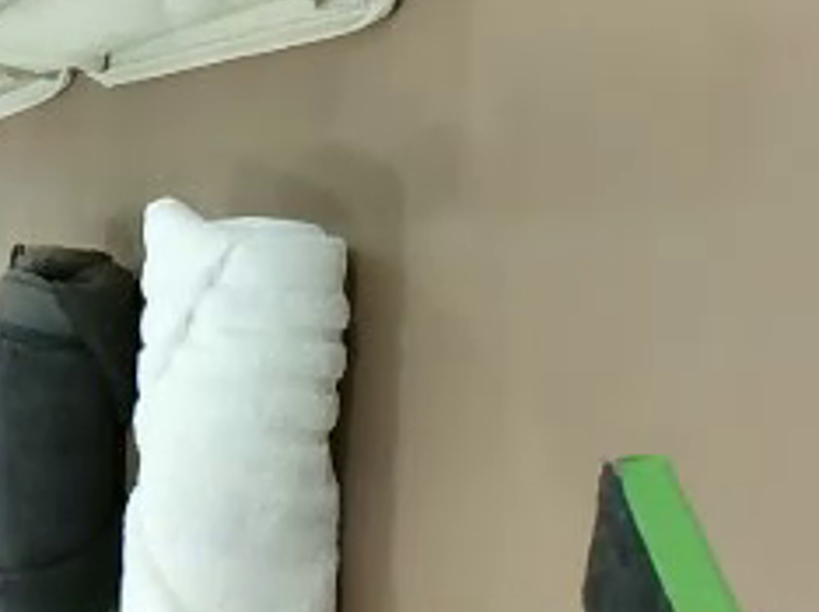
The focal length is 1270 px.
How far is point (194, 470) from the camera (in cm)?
46.5
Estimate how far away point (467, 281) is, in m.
0.46
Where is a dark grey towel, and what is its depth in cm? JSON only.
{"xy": [61, 340], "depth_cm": 61.3}
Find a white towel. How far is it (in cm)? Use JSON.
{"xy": [232, 512], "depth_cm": 45.9}
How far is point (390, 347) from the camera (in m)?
0.49
